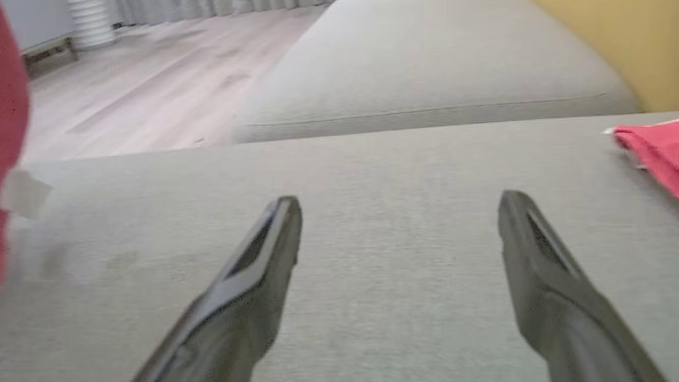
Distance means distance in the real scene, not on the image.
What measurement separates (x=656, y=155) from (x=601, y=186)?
40 millimetres

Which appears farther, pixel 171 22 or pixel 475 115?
pixel 171 22

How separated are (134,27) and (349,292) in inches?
168.81

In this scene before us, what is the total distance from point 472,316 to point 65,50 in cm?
354.3

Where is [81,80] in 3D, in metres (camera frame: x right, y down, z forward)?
(-1.293, -0.558, 2.588)

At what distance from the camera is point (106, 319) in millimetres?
282

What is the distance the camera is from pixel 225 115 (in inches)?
71.30

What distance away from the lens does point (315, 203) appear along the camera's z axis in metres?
0.345

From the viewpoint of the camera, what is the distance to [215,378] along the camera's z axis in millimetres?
72

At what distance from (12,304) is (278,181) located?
7.14 inches

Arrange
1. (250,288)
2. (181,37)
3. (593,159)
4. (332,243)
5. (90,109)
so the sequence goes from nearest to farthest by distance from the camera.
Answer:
(250,288) < (332,243) < (593,159) < (90,109) < (181,37)

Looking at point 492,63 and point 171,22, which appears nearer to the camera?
point 492,63

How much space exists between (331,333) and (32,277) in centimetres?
21.0

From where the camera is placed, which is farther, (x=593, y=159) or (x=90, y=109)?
(x=90, y=109)

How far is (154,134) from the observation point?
1740 mm

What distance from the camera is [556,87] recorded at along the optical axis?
0.600 meters

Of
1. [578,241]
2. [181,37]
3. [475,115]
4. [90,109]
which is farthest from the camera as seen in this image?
[181,37]

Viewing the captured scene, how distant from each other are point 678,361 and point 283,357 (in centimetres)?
17.4

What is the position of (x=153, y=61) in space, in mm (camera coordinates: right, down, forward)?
(-1002, -705, 2742)

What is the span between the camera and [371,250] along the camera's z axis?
0.948ft

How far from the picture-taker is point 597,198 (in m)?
0.299

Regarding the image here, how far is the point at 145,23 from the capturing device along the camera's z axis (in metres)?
3.993

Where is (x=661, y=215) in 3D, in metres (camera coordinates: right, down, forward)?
(0.193, 0.015, 0.274)
